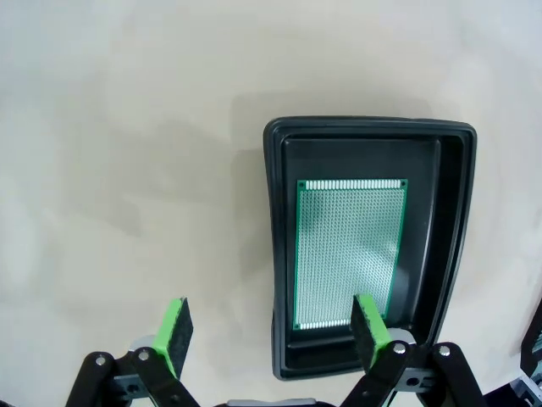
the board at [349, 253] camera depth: 214 mm
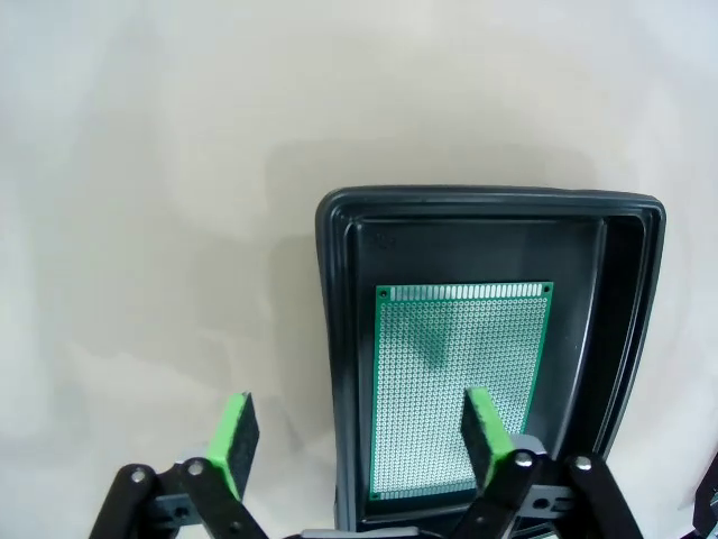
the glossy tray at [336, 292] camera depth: 127 mm
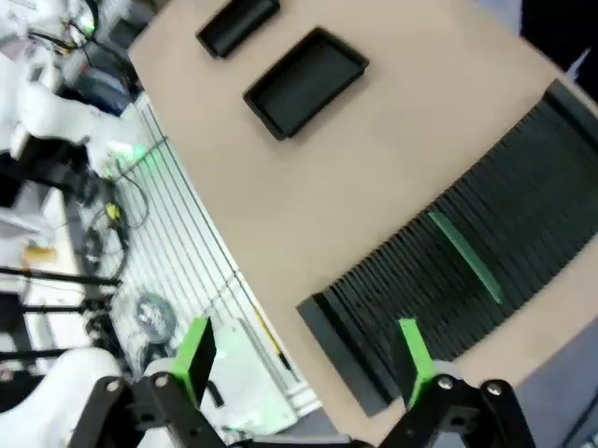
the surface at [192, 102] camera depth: 650 mm
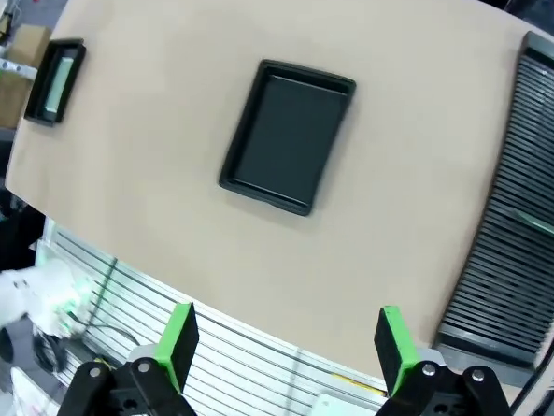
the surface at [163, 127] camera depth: 510 mm
